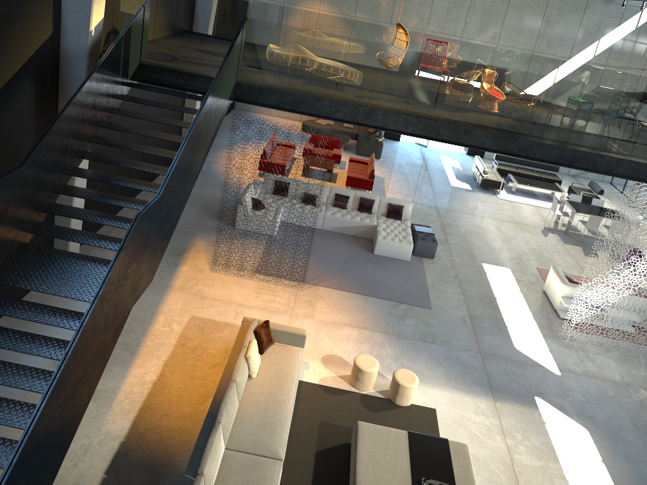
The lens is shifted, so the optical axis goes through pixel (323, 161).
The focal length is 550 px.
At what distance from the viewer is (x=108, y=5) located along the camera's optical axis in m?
21.0

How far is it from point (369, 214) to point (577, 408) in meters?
6.36

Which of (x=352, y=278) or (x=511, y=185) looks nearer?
(x=352, y=278)

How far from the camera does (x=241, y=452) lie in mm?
6656

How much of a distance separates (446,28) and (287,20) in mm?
11197

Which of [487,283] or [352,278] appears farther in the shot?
[487,283]

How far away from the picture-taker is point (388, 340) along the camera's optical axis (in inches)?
389

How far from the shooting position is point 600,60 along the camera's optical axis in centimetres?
2127

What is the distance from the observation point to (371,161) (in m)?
17.1

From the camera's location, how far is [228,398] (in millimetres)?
6930

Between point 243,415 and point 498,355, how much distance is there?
16.8ft

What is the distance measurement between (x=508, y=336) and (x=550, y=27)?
14313 mm

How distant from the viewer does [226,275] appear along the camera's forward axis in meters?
10.9

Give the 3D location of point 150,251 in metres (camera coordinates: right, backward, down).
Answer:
(-2.11, -6.73, 1.09)

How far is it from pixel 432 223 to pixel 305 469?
921 cm

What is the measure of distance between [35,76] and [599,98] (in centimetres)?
1890

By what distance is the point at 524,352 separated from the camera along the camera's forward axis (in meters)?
10.3

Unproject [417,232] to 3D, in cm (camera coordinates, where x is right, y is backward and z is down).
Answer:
(229, -1342, 172)

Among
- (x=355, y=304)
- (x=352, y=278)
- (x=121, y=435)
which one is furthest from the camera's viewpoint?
(x=352, y=278)

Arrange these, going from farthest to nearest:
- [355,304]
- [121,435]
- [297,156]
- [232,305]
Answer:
[297,156] → [355,304] → [232,305] → [121,435]

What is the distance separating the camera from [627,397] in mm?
9571

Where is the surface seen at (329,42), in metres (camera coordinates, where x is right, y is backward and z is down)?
(0.30, -27.54, -5.91)

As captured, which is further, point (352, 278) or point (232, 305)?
point (352, 278)
